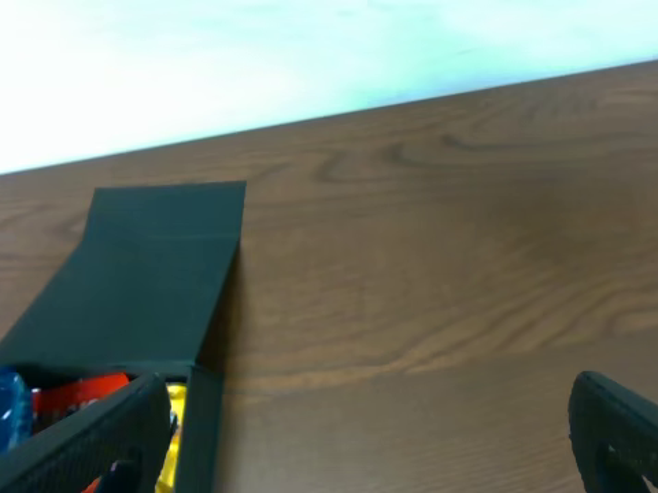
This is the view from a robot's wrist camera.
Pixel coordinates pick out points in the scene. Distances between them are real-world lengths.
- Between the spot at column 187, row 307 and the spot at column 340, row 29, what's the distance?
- 0.355 m
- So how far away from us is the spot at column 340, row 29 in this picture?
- 0.514 m
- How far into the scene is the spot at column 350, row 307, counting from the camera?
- 0.493 m
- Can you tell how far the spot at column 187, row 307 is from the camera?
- 0.464 m
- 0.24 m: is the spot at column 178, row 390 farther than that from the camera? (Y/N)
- Y
